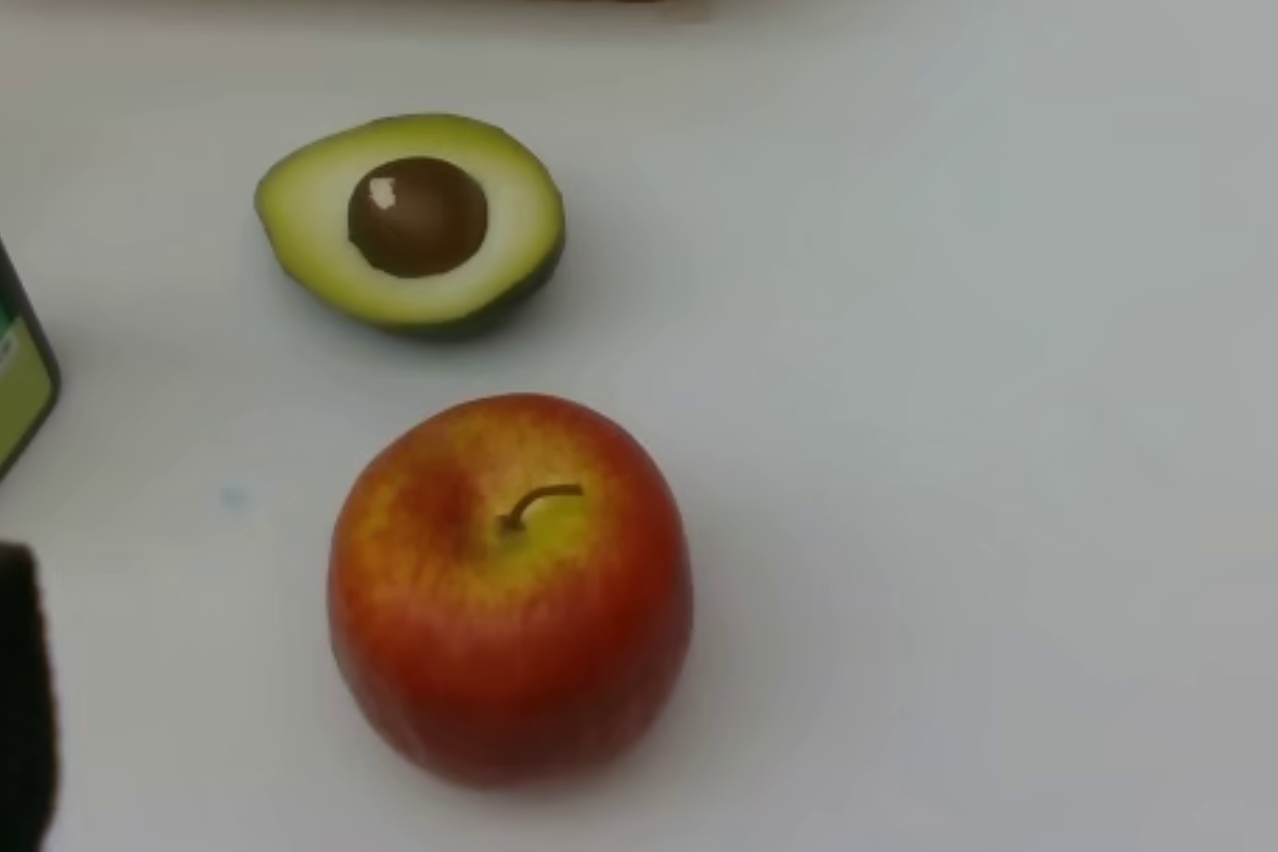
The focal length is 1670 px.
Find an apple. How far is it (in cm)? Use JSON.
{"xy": [508, 588], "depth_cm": 33.4}
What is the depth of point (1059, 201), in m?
0.496
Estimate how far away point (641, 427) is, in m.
0.443
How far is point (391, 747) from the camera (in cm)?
38.5
